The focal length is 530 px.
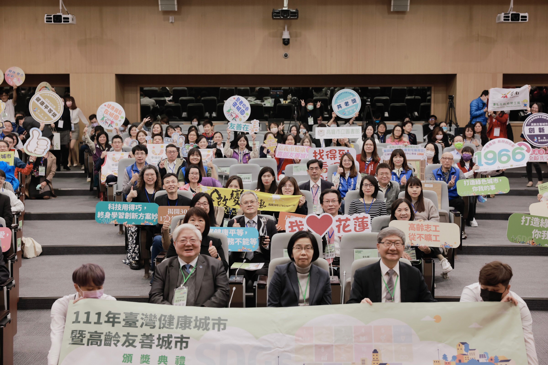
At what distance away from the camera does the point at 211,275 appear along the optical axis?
3.54m

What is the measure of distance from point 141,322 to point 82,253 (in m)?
3.59

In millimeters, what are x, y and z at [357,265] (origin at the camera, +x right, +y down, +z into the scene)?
(574, 574, 3656)

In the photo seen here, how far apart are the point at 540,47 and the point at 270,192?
28.2 ft

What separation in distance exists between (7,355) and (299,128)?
24.0 feet

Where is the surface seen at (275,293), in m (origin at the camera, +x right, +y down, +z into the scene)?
(0.01, 0.73, 3.50)

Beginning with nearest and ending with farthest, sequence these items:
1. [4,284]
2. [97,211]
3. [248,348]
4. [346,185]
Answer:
[248,348] < [4,284] < [97,211] < [346,185]

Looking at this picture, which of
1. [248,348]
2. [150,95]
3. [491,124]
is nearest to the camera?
[248,348]

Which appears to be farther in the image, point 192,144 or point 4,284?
point 192,144

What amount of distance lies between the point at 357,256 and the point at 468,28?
892 cm

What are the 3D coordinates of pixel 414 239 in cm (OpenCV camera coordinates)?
(113, 46, 427)

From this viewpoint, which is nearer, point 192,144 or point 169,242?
point 169,242

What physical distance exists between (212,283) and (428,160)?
16.1ft

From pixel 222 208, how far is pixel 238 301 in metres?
1.70

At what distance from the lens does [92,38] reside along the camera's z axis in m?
11.5

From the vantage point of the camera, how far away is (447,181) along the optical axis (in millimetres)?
6727

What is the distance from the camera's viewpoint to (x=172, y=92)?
479 inches

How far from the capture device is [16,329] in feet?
14.0

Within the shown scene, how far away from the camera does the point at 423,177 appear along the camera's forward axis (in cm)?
711

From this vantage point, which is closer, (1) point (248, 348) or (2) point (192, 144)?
(1) point (248, 348)

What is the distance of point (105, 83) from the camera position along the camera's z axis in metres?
11.6

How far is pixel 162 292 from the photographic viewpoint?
3.48 m

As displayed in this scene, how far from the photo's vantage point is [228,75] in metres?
12.0
